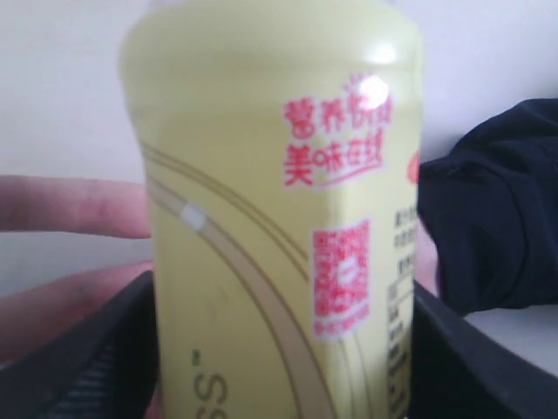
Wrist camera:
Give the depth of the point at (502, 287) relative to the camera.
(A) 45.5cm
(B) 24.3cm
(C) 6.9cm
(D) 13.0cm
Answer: (B) 24.3cm
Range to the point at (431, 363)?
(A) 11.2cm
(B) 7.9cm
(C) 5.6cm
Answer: (B) 7.9cm
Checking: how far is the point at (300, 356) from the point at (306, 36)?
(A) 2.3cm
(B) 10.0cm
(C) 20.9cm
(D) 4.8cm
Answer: (D) 4.8cm
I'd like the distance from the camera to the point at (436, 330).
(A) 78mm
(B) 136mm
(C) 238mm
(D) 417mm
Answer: (A) 78mm
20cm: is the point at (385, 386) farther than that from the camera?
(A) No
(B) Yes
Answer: (A) No
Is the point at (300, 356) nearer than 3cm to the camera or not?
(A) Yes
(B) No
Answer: (B) No
